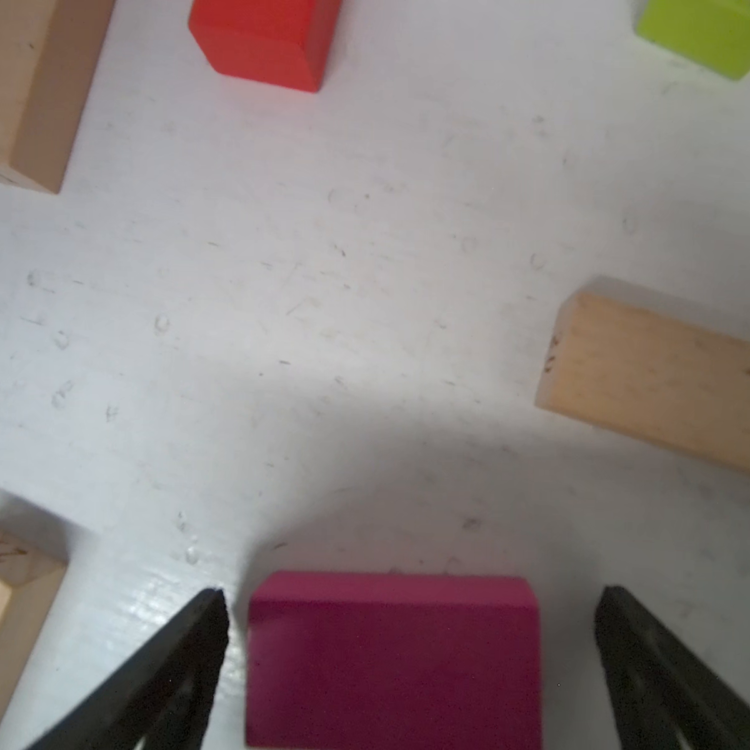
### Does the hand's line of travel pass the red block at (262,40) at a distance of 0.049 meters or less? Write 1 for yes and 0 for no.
0

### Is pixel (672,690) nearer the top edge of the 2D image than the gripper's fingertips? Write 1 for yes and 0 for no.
0

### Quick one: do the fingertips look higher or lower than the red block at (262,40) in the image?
lower

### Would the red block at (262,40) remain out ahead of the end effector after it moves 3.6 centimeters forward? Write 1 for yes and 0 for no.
1

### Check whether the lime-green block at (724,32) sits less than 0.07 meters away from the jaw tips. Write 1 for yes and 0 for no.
0

